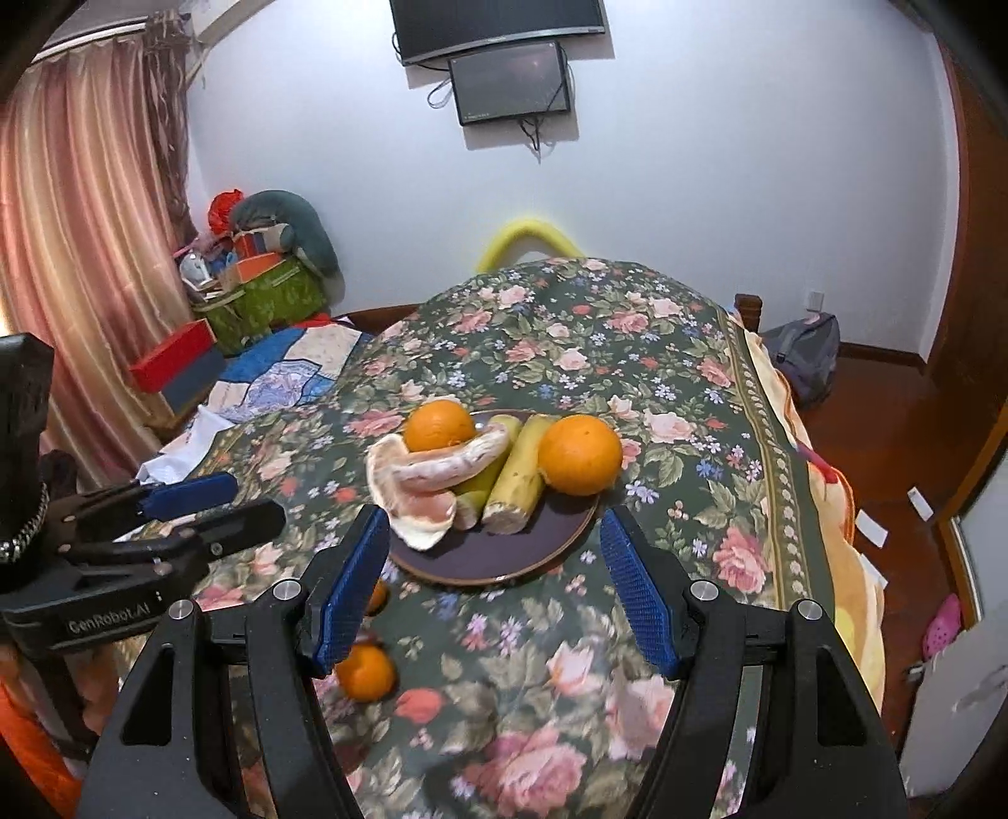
<question>Estimate the small orange at pixel column 579, row 450's real width, not how big it looks in the image. I need it in mm.</question>
<answer>62</answer>
<question>What's the distance to the small orange at pixel column 579, row 450 from the camera position in mm?</question>
<answer>270</answer>
<question>How far away does the peeled pomelo segment at pixel column 435, row 470 sit from the point where this was shot in mm?</question>
<answer>278</answer>
<question>Guess how far the tangerine at pixel column 439, row 424 is from the lens. I need it in mm.</question>
<answer>323</answer>
